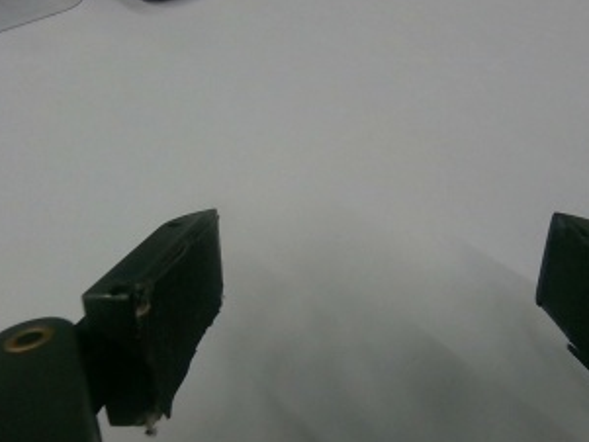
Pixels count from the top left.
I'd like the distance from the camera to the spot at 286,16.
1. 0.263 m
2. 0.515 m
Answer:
1
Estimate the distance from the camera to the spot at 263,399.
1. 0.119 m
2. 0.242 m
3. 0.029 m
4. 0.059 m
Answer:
1
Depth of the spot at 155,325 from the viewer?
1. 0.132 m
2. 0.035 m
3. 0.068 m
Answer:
3
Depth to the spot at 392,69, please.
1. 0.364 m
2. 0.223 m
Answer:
2
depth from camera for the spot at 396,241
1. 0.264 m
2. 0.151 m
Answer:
2
